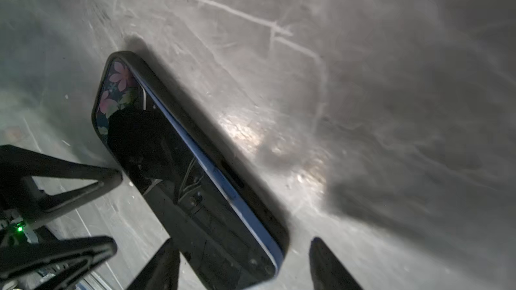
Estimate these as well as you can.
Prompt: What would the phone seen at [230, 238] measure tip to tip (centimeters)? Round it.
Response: I'd guess 15 cm.

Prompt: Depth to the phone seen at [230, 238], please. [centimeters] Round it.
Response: Roughly 12 cm.

